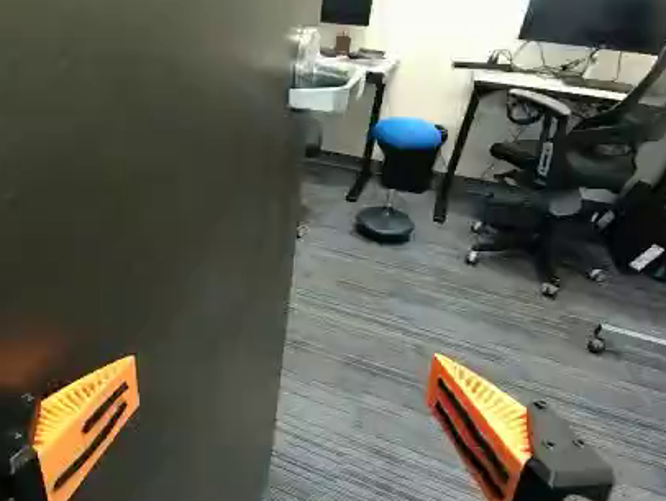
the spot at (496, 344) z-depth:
1.618 m
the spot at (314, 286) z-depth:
1.759 m
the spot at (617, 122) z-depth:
1.682 m
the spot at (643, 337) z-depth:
1.653 m
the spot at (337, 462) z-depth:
1.081 m
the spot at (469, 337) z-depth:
1.628 m
